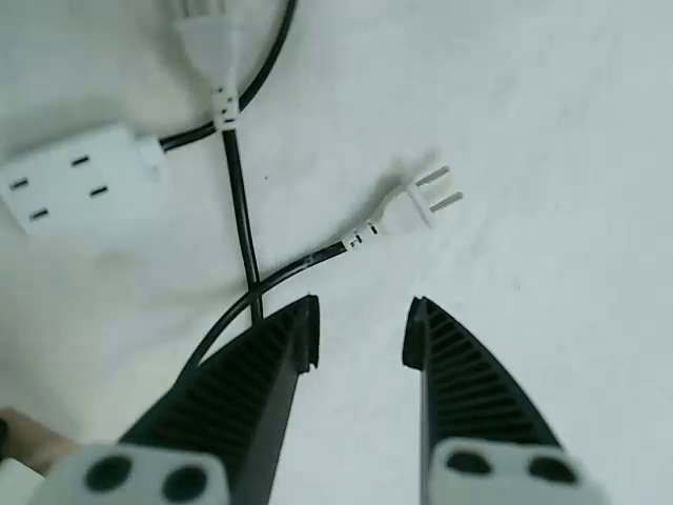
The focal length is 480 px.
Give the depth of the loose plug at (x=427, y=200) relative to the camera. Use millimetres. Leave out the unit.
207
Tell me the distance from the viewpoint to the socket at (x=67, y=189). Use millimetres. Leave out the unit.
182
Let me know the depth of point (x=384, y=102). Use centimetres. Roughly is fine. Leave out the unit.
19
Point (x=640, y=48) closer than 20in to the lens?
Yes.
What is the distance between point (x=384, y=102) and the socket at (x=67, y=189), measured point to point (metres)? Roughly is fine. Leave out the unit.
0.13
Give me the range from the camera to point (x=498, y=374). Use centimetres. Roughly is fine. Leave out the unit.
10
